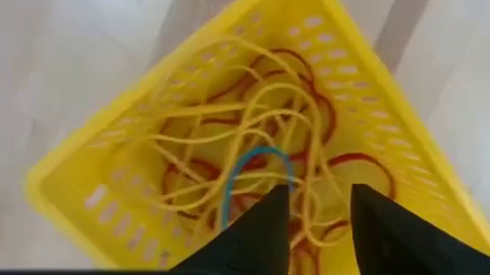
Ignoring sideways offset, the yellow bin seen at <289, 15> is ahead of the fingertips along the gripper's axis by 59 millimeters.
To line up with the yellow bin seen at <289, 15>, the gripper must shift left.
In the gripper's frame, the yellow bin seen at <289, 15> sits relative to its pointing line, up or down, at 50 millimeters up.
